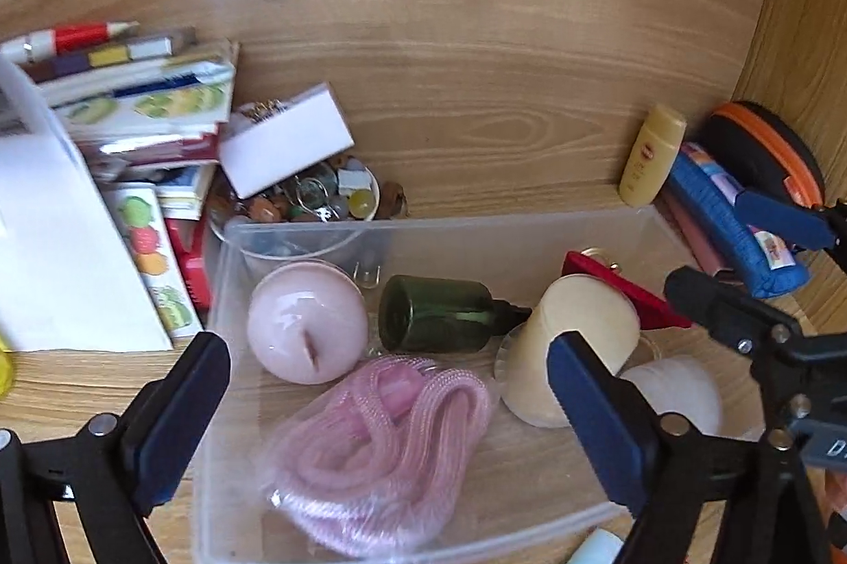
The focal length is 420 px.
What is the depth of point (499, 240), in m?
0.230
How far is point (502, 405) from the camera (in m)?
0.216
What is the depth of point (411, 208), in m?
0.345
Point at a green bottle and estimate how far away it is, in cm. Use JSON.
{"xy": [422, 314], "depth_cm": 20.4}
